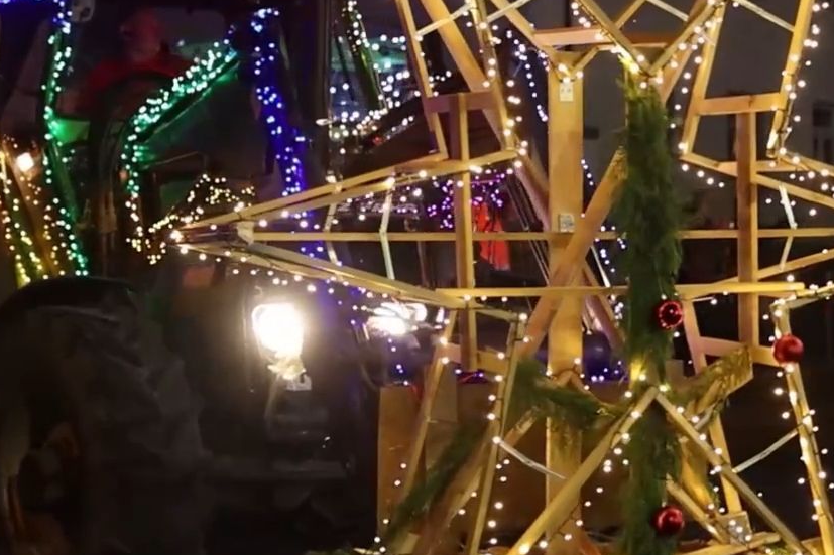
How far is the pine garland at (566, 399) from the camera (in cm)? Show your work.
Endpoints: (510, 400), (611, 415)
Actual size ≈ 31.7 cm
Size in pixels = √((611 - 510)² + (415 - 400)²) = 102 px
Focal length ≈ 2010 px
Depth = focal length × actual size / size in pixels = 2010 × 31.7 / 102 = 624.7 cm
